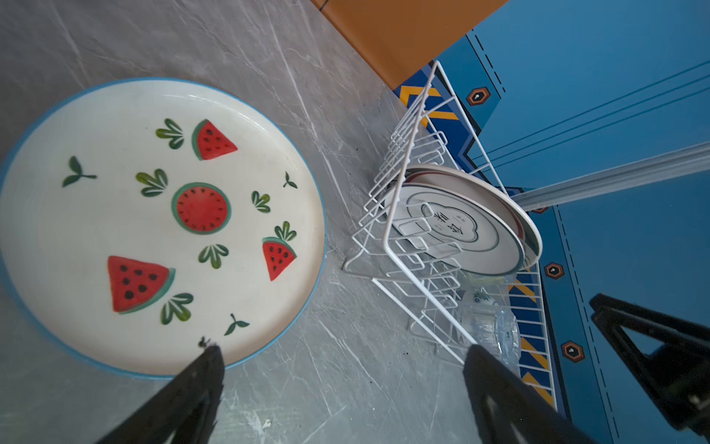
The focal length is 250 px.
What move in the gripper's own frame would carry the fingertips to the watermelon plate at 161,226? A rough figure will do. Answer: 13 cm to the left, 0 cm up, 9 cm forward.
